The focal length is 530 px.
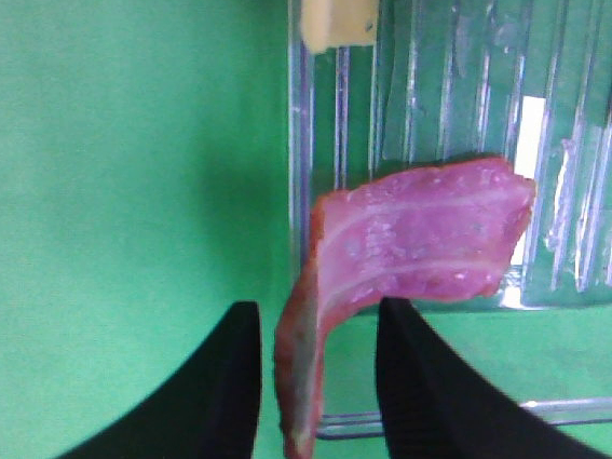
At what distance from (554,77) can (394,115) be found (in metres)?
0.051

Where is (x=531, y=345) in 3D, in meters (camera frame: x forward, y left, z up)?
(0.195, -0.082, -0.042)

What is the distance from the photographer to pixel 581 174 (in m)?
0.175

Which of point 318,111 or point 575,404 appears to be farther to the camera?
point 575,404

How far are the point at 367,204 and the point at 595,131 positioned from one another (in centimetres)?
7.8

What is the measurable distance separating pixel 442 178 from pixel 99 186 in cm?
10.5

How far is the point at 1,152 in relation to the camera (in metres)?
0.157

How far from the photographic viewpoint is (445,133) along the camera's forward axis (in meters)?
0.166

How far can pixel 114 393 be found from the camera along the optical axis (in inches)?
7.36

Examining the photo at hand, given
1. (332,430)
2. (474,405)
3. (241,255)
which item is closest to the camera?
(474,405)

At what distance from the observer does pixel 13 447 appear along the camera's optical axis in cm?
19.1

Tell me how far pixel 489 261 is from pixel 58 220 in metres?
0.138

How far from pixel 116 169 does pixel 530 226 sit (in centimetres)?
13.6

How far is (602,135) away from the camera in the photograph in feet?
0.560

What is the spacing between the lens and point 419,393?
0.086m

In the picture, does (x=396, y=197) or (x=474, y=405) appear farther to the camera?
(x=396, y=197)

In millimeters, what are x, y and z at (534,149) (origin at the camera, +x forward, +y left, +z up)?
(170, -74, 26)

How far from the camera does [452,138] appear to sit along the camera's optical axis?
167mm

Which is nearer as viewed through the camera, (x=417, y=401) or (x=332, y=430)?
(x=417, y=401)

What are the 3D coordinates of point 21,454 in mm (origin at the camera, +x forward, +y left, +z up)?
(192, 98, -77)

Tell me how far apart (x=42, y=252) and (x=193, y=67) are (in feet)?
0.243

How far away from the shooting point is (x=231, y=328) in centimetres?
10.3

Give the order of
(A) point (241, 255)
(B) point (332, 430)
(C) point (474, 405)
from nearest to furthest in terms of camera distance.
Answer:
1. (C) point (474, 405)
2. (A) point (241, 255)
3. (B) point (332, 430)
